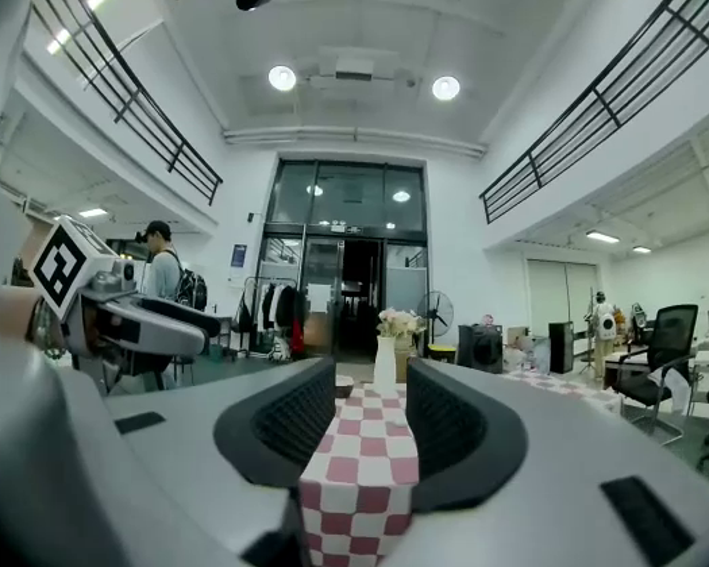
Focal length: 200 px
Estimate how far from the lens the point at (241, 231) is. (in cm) 389.9 cm
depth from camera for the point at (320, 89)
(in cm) 314.0 cm
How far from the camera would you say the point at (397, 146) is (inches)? 160.8 in
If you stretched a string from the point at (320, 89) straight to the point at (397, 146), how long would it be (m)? 2.132 m
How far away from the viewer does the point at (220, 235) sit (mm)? 3881 mm
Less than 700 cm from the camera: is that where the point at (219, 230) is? Yes
